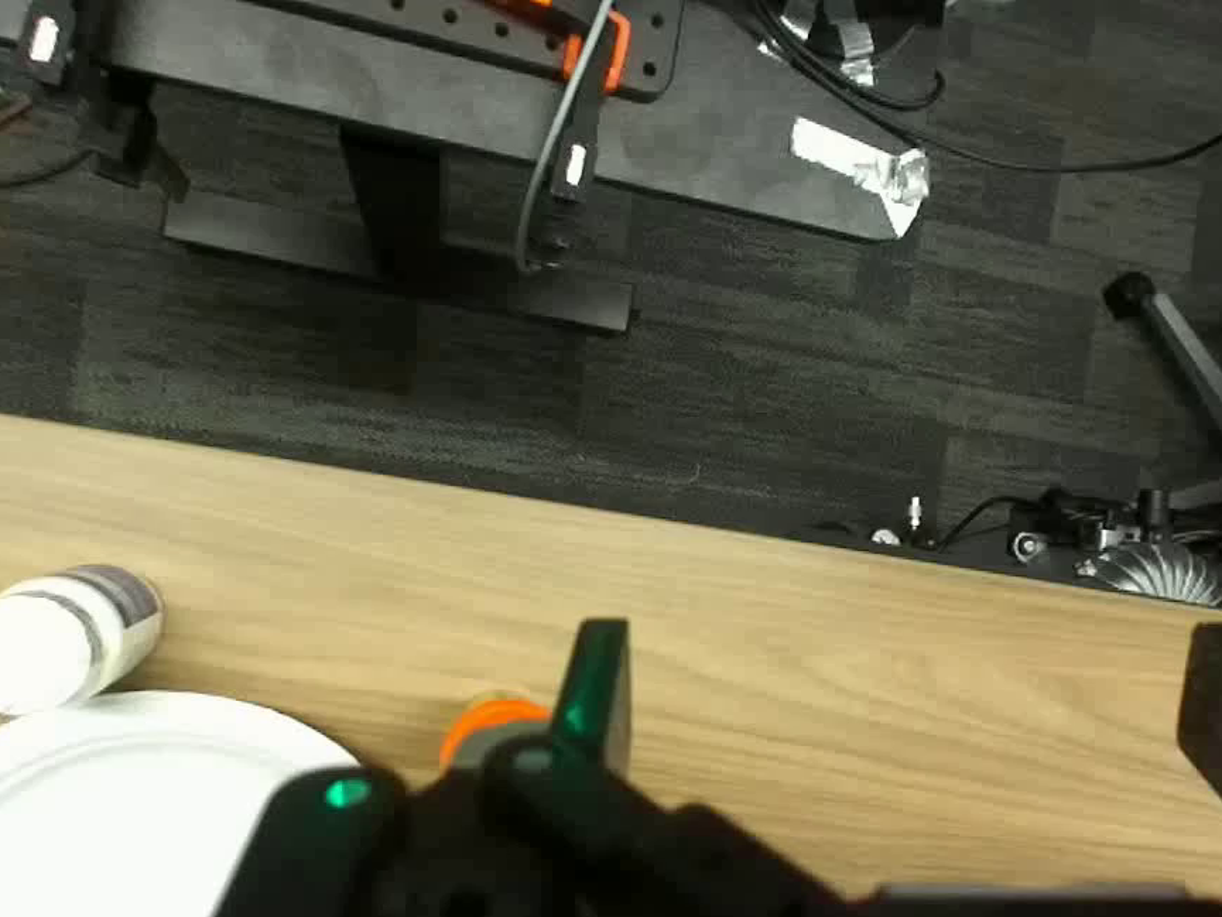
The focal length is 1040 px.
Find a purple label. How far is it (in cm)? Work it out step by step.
Pixel: (127, 599)
Opposite edges: (87, 565), (152, 616)
Size in pixels = √((152 − 87)² + (616 − 565)²) = 83 px
Physical size ≈ 3.3 cm
Distance from the camera = focal length × physical size ÷ size in pixels = 1040 × 3.3 ÷ 83 = 41.3 cm
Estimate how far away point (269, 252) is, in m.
1.344
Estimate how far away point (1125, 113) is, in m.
1.736
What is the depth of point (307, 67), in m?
0.502
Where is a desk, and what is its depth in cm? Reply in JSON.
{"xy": [880, 678], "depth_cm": 50.7}
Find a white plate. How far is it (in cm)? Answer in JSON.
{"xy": [91, 864], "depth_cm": 42.2}
